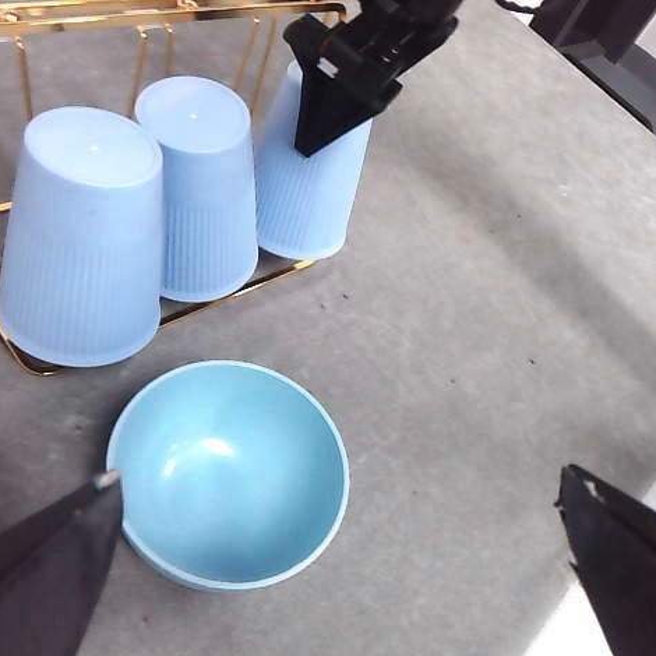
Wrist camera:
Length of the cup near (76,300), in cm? approximately 12.6 cm
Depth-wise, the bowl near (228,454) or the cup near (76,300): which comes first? the cup
